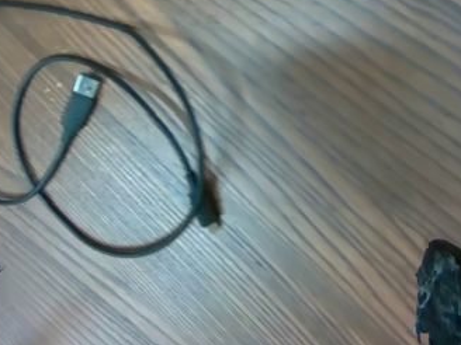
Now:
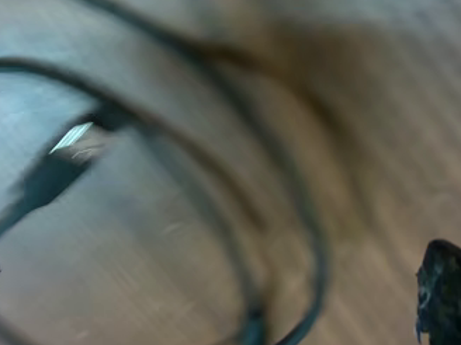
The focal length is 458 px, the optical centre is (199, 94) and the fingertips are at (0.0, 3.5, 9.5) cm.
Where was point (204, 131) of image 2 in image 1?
[141, 69]
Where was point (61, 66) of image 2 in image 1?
[72, 53]
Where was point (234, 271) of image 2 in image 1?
[176, 151]
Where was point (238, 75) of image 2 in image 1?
[150, 35]
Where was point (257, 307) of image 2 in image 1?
[196, 175]
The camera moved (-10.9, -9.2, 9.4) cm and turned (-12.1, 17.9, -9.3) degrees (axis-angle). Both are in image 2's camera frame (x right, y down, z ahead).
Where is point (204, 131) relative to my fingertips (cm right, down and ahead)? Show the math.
Match in image 1: (141, 69)
Lens distortion: small
Corrected for the turn = (141, 69) rotated by (12.1, -17.9, 9.3) degrees = (-7, -62)
Disparity in x = -7 − 204 = -211 px
Pixels from centre = -7 − 199 = -206 px
Depth = (focal length × move right − pixels from centre × move ahead) ÷ disparity = (458 × (-10.9) − (-206) × 9.4) ÷ (-211) = (-4992.2 − (-1936.4)) ÷ (-211) = -3055.8 ÷ (-211) = 14.5 cm
Right of the camera = (x − centre x) × depth ÷ focal length = (204 − 199) × 14.5 ÷ 458 = 0.2 cm
Down from the camera = (y − centre y) × depth ÷ focal length = (131 − 94) × 14.5 ÷ 458 = 1.2 cm
Offset = (right, down, depth) − fingertips = (0.2, 1.2, 14.5) − (0.0, 3.5, 9.5) = (0.2, -2.3, 5.0) cm
Between the fingers? no
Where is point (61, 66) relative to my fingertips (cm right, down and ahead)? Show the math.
Match in image 1: (72, 53)
Lens distortion: small
Corrected for the turn = (72, 53) rotated by (12.1, -17.9, 9.3) degrees = (-95, -101)
Disparity in y = -101 − 66 = -167 px
Pixels from centre = -101 − 94 = -195 px
Depth = (focal length × move down − pixels from centre × move ahead) ÷ disparity = (458 × (-9.2) − (-195) × 9.4) ÷ (-167) = (-4213.6 − (-1833)) ÷ (-167) = -2380.6 ÷ (-167) = 14.3 cm
Right of the camera = (x − centre x) × depth ÷ focal length = (61 − 199) × 14.3 ÷ 458 = -4.3 cm
Down from the camera = (y − centre y) × depth ÷ focal length = (66 − 94) × 14.3 ÷ 458 = -0.9 cm
Offset = (right, down, depth) − fingertips = (-4.3, -0.9, 14.3) − (0.0, 3.5, 9.5) = (-4.3, -4.4, 4.8) cm
Between the fingers? no
